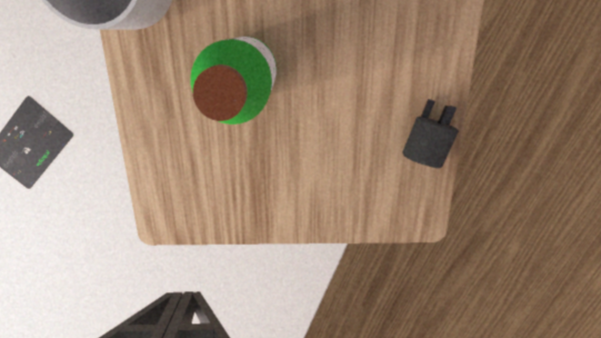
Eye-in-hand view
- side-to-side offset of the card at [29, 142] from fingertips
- left 0.230 meters
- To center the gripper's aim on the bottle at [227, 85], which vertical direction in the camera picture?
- up
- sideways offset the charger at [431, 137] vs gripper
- right 0.162 meters
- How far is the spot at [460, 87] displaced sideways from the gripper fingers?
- right 0.195 meters
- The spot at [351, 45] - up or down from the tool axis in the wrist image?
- up
